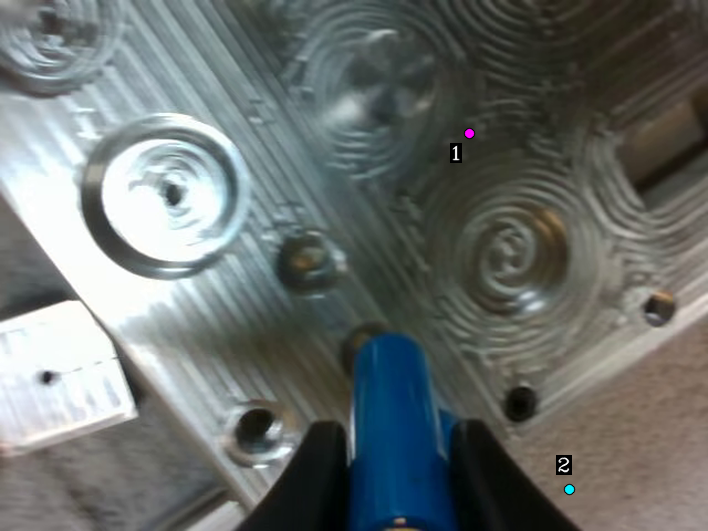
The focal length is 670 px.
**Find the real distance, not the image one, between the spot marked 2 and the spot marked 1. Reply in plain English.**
Roughly 15.8 cm.

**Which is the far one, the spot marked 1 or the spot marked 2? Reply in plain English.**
The spot marked 2 is the farther one.

